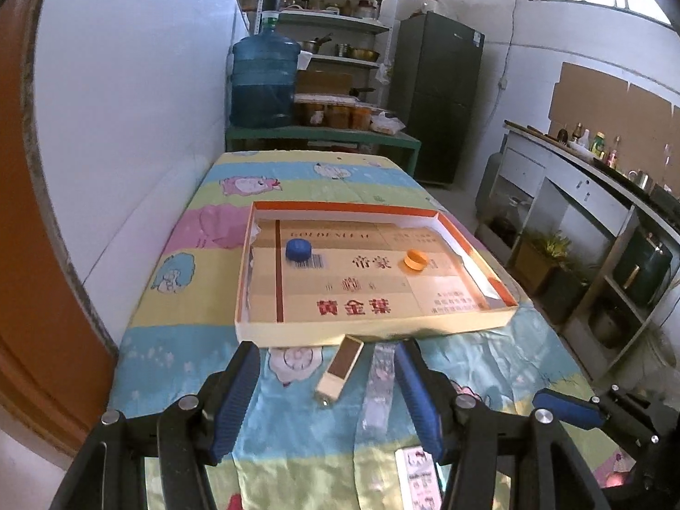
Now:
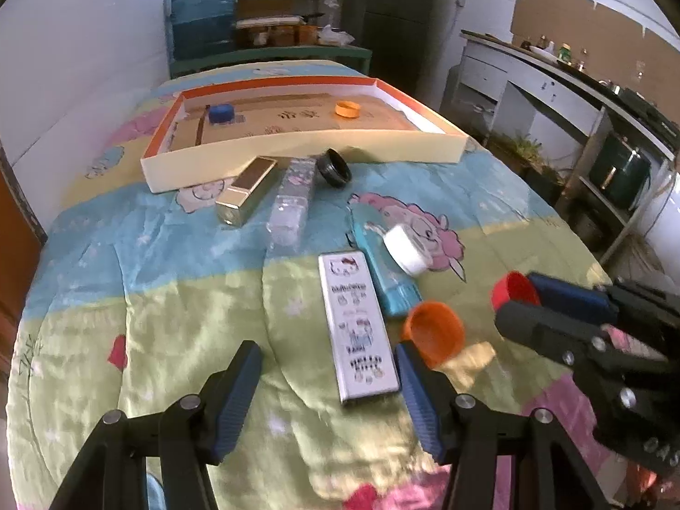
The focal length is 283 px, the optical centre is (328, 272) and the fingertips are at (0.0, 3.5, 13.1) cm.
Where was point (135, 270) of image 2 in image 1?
[241, 438]
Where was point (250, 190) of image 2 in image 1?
[344, 380]
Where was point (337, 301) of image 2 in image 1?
[413, 486]
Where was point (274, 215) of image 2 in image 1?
[367, 412]
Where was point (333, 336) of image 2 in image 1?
[406, 508]
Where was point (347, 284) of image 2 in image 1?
[419, 473]
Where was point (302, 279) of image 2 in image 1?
[383, 461]
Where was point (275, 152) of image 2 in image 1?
[361, 332]
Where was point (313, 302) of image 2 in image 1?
[391, 480]
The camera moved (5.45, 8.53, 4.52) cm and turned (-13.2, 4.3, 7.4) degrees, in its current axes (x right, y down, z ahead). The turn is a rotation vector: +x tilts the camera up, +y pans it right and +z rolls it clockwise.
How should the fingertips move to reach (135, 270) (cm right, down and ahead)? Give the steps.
In image 1: (241, 438)
Lens distortion: too large to triangulate
Estimated depth ≈ 14.2 cm
Right of the camera ≈ -11.7 cm
Down from the camera ≈ -0.1 cm
Offset = (right, down, depth) − fingertips = (-11.7, -0.1, 14.2) − (0.0, 3.5, 13.1) = (-11.7, -3.6, 1.1) cm
Between the fingers? no
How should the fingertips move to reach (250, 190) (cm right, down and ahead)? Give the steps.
In image 1: (344, 380)
Lens distortion: too large to triangulate
Estimated depth ≈ 17.2 cm
Right of the camera ≈ -5.0 cm
Down from the camera ≈ -5.3 cm
Offset = (right, down, depth) − fingertips = (-5.0, -5.3, 17.2) − (0.0, 3.5, 13.1) = (-5.0, -8.8, 4.1) cm
Between the fingers? no
